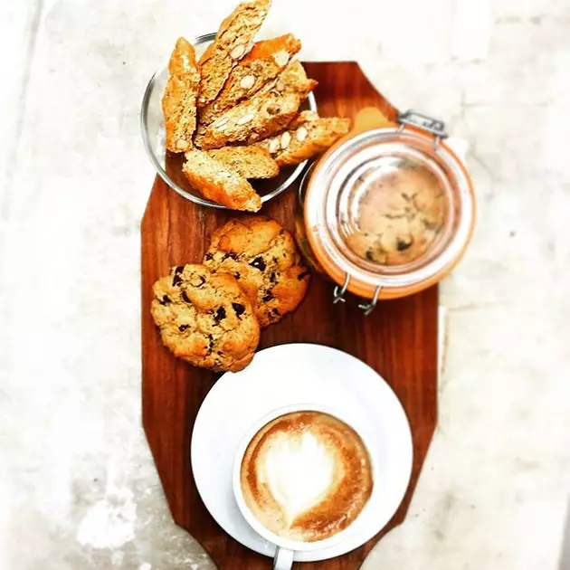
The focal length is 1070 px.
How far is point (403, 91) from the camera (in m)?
0.77
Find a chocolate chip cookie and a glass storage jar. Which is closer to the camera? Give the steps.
Chocolate chip cookie: pixel (261, 264), depth ~ 71.9 cm
Glass storage jar: pixel (386, 208), depth ~ 65.0 cm
Depths: 65.0 < 71.9
Closer to the camera: glass storage jar
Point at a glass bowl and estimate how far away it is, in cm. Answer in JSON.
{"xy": [176, 160], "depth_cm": 72.3}
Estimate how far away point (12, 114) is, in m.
0.78
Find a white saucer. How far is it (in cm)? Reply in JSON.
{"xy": [290, 389], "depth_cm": 71.1}
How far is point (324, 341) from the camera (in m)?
0.74
